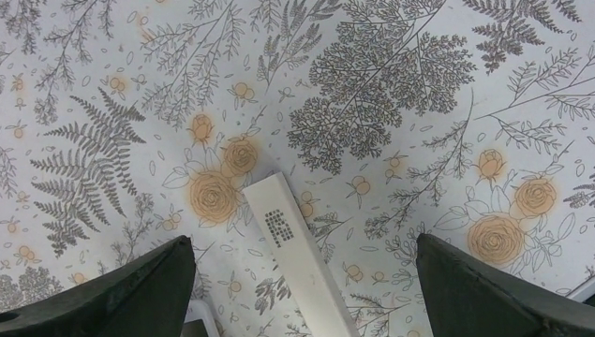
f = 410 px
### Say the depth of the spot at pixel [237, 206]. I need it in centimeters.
Approximately 32.9 centimeters.

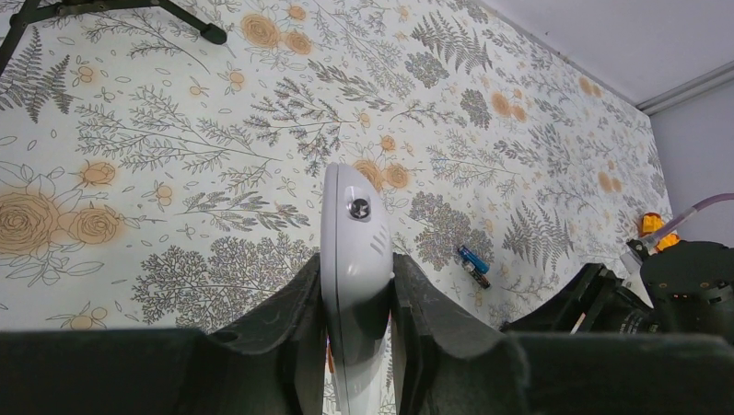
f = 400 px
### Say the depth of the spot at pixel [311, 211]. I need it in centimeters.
Approximately 37.2 centimeters.

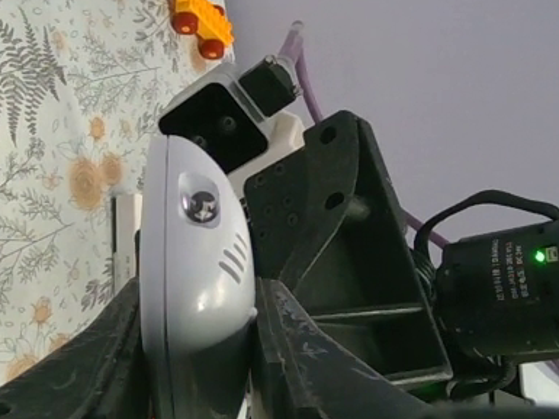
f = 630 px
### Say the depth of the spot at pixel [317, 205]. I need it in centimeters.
Approximately 21.5 centimeters.

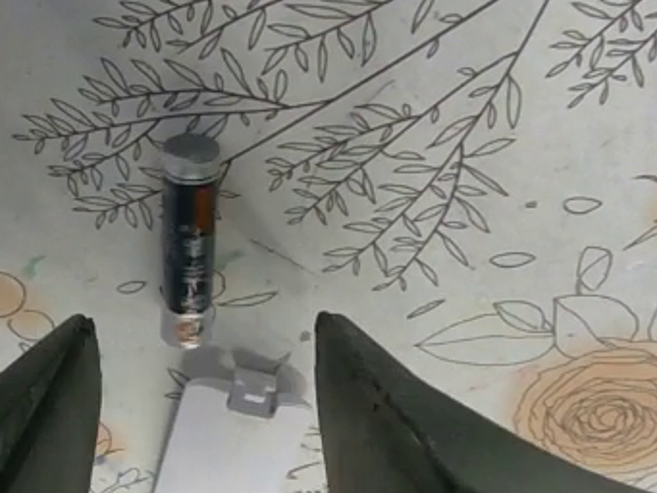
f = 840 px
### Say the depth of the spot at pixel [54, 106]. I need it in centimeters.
Approximately 13.8 centimeters.

